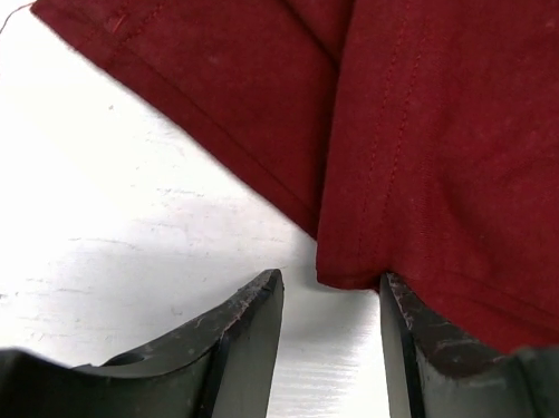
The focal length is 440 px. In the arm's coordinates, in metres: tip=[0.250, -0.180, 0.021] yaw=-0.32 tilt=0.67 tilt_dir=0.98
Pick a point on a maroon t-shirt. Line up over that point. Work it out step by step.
Maroon t-shirt: at (499, 128)
Where the gripper would land: (329, 281)
Offset right in the picture ≈ 0.061 m
Offset up in the picture ≈ 0.051 m
Picture right, in the arm's axes = (cos(yaw), sin(yaw)) = (cos(-0.32), sin(-0.32)) = (0.949, -0.315)
Picture up, in the arm's axes = (-sin(yaw), cos(yaw)) = (0.315, 0.949)
Move = offset right × picture right + offset up × picture up = 0.061 × (0.949, -0.315) + 0.051 × (0.315, 0.949) = (0.074, 0.029) m
New position = tip + move = (0.250, -0.180) + (0.074, 0.029) = (0.324, -0.151) m
Distance to move = √(0.074² + 0.029²) = 0.079 m
Lined up already (within 0.02 m)? 0.079 ≥ 0.02, so no
